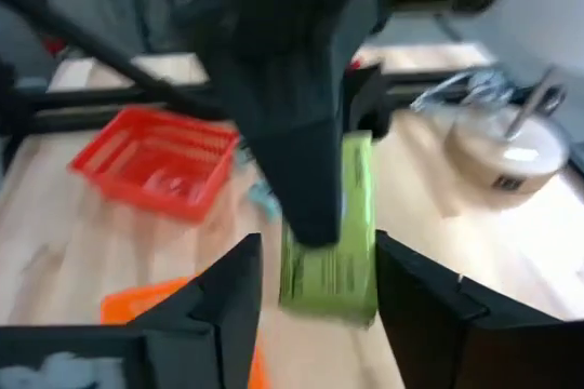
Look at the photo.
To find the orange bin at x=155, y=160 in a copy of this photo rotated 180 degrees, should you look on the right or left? Right.
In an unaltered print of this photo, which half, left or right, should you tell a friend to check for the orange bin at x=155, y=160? Left.
